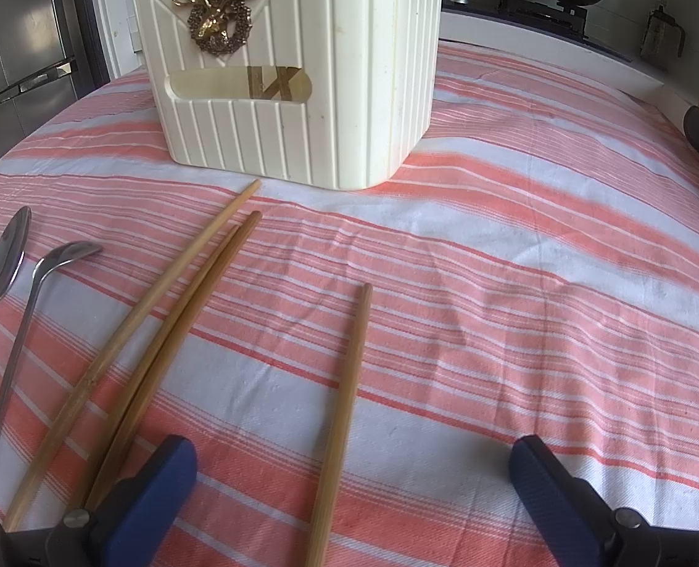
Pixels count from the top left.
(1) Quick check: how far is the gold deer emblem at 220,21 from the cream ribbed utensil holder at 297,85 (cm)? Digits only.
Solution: 5.2
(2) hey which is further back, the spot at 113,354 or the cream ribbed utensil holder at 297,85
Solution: cream ribbed utensil holder at 297,85
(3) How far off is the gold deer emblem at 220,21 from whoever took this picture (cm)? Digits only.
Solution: 13.9
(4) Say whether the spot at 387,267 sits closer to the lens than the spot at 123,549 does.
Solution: No
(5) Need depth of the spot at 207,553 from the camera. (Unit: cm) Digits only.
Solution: 8.2
